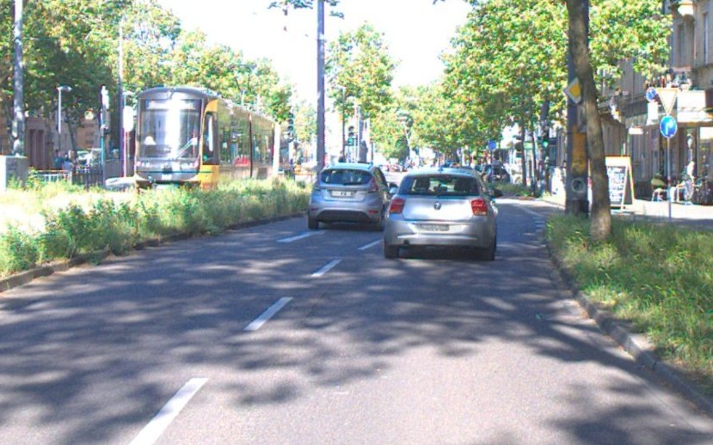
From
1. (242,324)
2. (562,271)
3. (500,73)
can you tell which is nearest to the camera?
(242,324)

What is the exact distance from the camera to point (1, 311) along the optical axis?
1405 centimetres

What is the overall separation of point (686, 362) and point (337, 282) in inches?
330

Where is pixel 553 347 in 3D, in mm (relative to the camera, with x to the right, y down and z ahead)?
(1679, 1016, 11859)

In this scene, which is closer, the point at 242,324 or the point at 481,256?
the point at 242,324

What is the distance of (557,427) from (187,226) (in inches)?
723

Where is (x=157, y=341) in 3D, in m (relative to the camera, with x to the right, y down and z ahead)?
(-1.69, 0.96, 11.93)

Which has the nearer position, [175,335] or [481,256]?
[175,335]

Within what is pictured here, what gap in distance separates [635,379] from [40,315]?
6297 millimetres

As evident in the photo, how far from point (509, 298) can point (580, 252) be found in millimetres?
3813

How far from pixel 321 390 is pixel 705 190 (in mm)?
47735

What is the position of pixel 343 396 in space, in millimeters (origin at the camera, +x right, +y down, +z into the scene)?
(-82, 1100, 9279)

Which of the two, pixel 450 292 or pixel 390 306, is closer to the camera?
pixel 390 306

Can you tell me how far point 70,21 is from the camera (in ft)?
262

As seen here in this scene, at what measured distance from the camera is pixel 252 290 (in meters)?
16.5

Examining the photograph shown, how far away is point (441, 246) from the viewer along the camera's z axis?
69.2 feet

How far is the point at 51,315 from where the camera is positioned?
13.8 metres

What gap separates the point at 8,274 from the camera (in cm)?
1617

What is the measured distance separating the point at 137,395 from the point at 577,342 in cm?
445

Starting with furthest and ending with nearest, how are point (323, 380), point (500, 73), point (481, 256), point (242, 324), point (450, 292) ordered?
point (500, 73) > point (481, 256) > point (450, 292) > point (242, 324) > point (323, 380)

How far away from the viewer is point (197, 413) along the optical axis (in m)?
8.57

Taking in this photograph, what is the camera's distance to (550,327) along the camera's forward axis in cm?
1327

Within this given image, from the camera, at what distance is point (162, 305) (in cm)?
1494
